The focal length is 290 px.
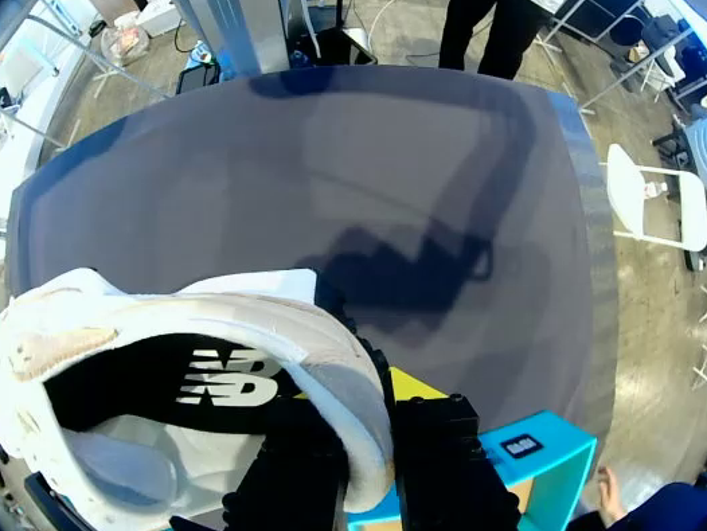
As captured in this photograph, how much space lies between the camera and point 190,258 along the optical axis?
377mm

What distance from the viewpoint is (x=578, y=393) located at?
387 millimetres

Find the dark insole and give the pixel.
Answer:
(175, 395)

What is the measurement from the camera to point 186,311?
76 millimetres

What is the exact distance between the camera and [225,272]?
1.241 feet

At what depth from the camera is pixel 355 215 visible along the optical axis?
0.390m

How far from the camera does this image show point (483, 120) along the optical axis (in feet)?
1.348

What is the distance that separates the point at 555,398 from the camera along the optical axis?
1.262 feet

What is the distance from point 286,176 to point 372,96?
19.5cm

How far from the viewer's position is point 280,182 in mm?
389

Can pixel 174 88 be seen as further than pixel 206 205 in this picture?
Yes

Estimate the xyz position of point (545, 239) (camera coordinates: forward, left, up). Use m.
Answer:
(0.402, -0.324, 0.043)

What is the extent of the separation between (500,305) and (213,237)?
1.453 feet

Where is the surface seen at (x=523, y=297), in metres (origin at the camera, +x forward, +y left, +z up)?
(0.394, -0.270, -0.053)

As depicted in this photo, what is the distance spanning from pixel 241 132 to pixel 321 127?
13.0cm

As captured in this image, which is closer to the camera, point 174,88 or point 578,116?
point 578,116

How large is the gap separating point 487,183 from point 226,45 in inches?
29.44
